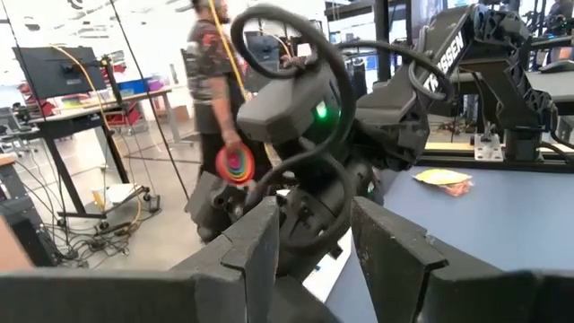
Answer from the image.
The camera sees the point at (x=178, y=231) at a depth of 224 cm.
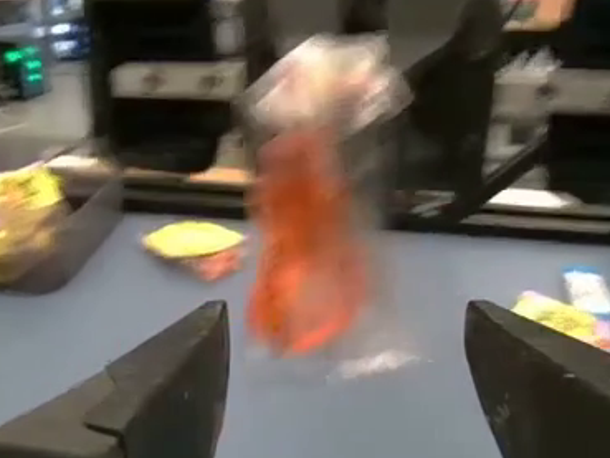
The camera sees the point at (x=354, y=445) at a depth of 32 cm.
